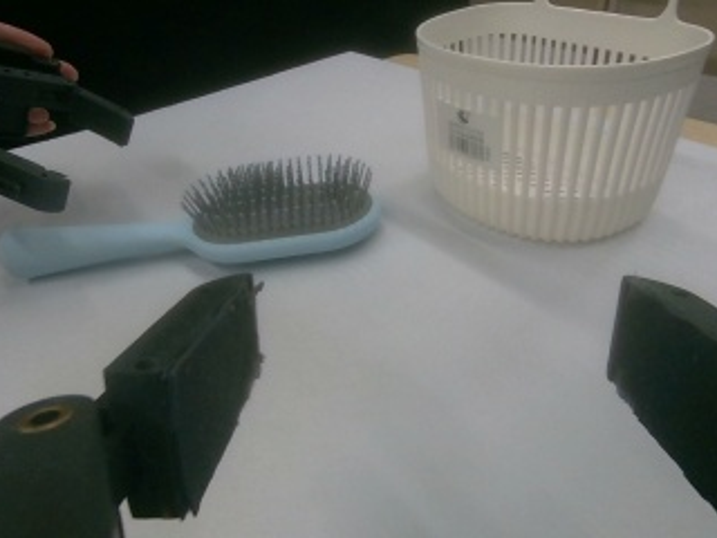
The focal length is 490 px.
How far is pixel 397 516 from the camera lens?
16.7cm

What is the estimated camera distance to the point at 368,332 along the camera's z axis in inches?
9.39

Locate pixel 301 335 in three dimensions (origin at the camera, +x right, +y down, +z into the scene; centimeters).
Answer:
(-2.8, 3.3, 24.3)

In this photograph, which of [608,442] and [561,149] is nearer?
[608,442]

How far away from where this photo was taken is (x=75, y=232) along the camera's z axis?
0.980ft

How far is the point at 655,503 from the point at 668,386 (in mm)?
111

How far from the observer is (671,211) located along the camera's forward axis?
290mm

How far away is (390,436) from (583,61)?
0.26 meters

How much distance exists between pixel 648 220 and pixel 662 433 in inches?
9.69

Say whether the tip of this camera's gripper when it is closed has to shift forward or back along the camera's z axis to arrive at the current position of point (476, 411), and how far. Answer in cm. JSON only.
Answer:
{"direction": "forward", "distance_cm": 8.5}

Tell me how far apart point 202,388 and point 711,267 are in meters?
0.28

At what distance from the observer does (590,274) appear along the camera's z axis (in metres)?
0.25

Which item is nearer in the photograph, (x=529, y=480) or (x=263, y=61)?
(x=529, y=480)

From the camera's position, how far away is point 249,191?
0.29 m

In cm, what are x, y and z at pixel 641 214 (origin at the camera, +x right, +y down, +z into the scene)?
(16.4, -3.2, 27.1)

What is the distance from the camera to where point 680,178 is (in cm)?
32.0

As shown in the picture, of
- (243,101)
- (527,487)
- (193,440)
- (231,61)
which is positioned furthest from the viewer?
(231,61)

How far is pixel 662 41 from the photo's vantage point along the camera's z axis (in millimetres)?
265

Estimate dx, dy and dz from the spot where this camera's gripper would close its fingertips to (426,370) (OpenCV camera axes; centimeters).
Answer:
(1.5, 3.9, 10.4)

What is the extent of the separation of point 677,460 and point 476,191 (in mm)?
217

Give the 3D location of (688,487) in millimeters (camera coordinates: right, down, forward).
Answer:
(115, 76, 162)

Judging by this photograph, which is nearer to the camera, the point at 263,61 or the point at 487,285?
the point at 487,285

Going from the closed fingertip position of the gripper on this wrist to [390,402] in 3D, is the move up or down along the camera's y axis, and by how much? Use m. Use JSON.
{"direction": "down", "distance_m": 0.050}

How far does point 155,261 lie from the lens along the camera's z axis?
0.31 meters

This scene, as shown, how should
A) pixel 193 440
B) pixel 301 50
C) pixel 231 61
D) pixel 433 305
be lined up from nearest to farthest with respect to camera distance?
pixel 193 440 → pixel 433 305 → pixel 231 61 → pixel 301 50

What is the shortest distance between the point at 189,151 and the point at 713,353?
16.81 inches

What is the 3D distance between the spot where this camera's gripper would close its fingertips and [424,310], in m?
0.14
